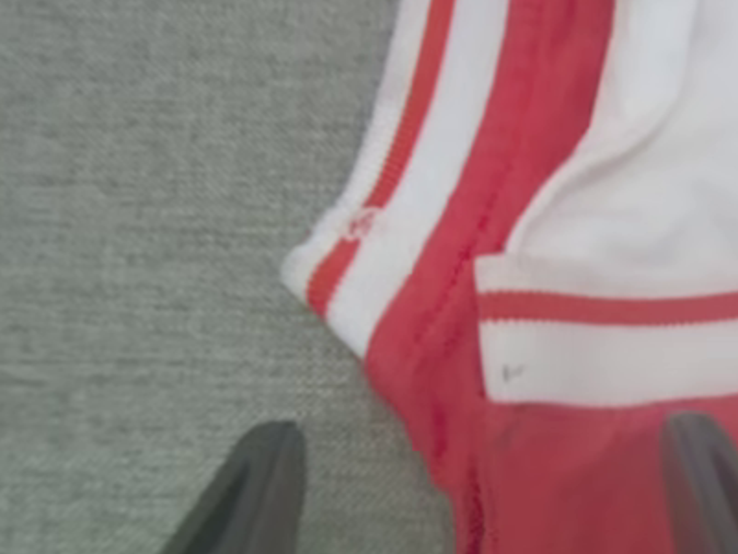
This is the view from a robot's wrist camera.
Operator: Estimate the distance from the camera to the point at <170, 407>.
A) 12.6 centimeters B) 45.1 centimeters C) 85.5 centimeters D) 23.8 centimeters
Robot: A
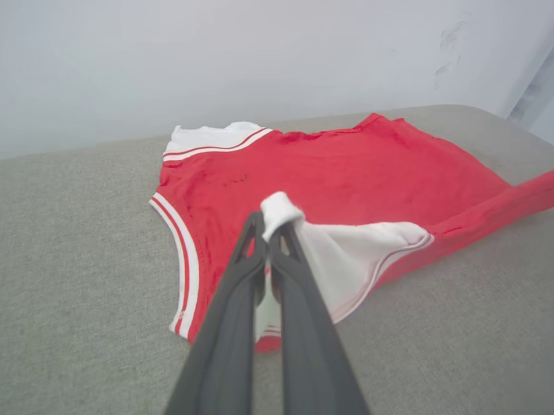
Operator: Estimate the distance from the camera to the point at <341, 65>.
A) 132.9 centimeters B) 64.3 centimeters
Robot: B
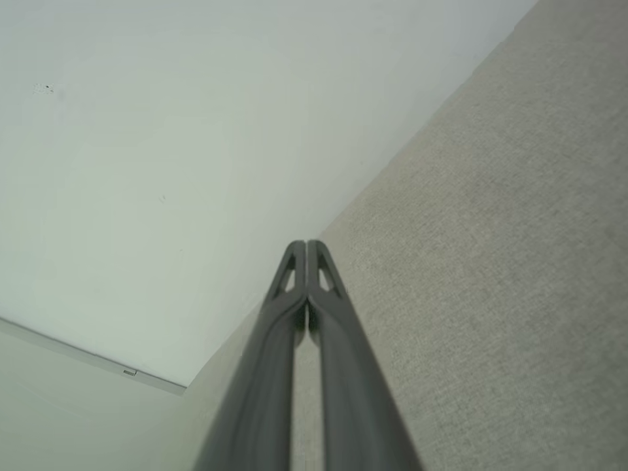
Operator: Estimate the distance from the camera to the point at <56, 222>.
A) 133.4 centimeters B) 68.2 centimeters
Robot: B
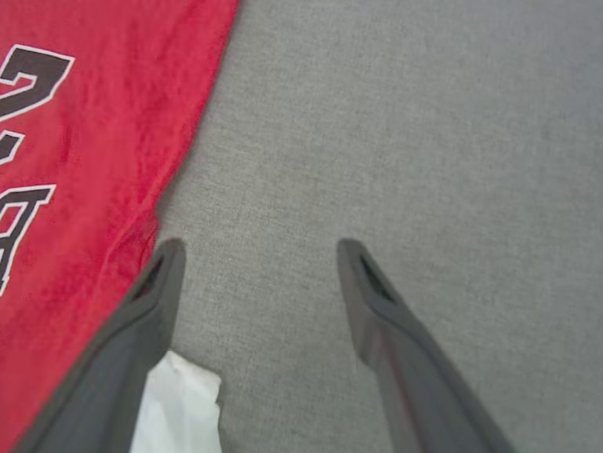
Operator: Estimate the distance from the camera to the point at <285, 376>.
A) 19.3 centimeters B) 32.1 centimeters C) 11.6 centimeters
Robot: A
